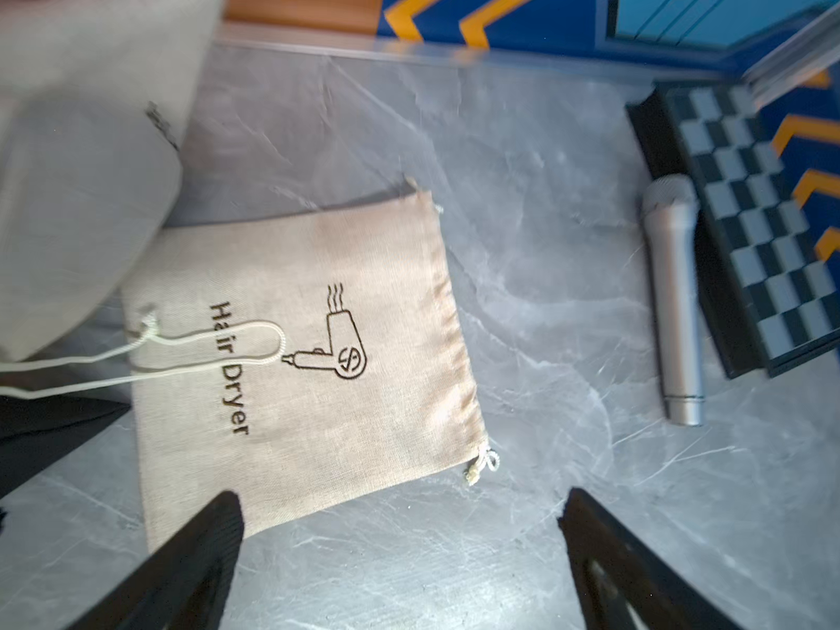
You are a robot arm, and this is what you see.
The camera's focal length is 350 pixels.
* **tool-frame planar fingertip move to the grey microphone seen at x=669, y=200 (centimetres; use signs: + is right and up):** [26.8, 1.9]
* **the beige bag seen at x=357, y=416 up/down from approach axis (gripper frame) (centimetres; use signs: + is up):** -10.2
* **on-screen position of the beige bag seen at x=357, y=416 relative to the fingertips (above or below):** above
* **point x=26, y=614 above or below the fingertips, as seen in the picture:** below
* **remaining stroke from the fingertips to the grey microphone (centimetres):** 30.2
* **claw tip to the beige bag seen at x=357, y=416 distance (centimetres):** 18.0
